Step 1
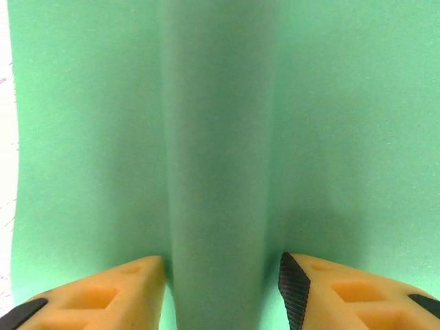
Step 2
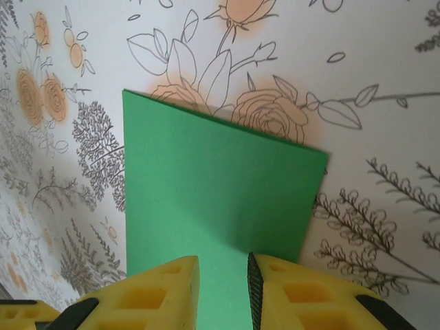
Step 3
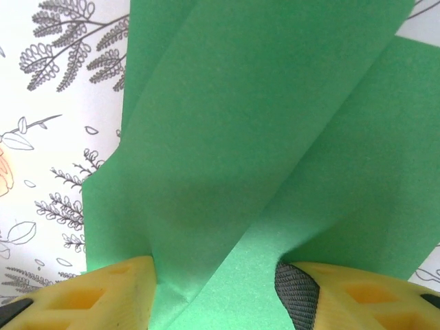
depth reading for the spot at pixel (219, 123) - 0.068 metres.
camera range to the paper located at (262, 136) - 0.068 metres.
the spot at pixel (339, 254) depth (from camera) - 0.080 metres.
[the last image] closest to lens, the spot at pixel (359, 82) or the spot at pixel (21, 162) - The spot at pixel (359, 82).
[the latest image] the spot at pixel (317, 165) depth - 0.070 metres.
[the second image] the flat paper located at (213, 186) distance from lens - 0.102 metres.
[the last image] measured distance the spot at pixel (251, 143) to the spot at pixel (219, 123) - 0.009 metres.
